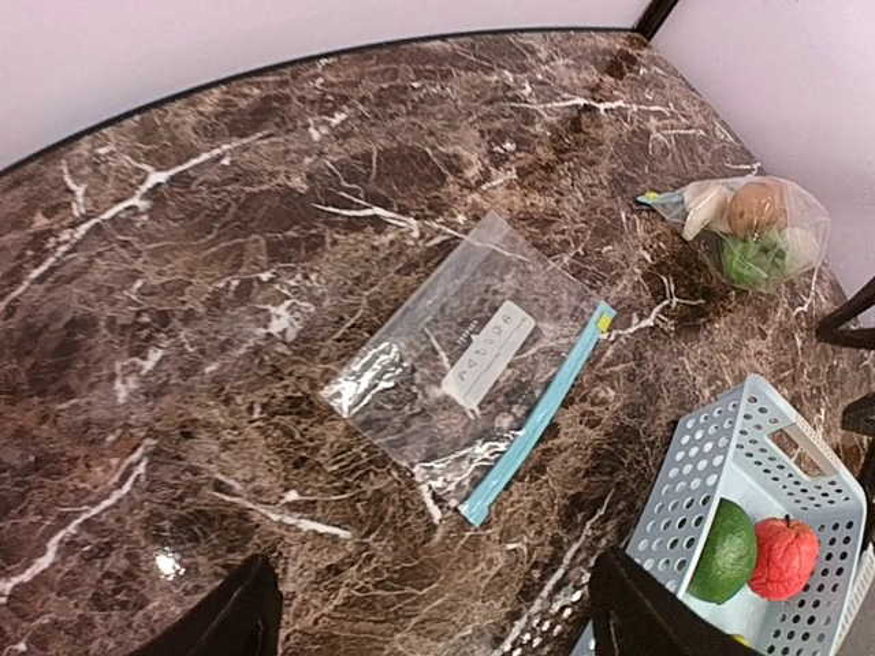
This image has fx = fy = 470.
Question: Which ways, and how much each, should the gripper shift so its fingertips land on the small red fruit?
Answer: The move is 27.4 cm right, 16.8 cm down and 10.7 cm forward.

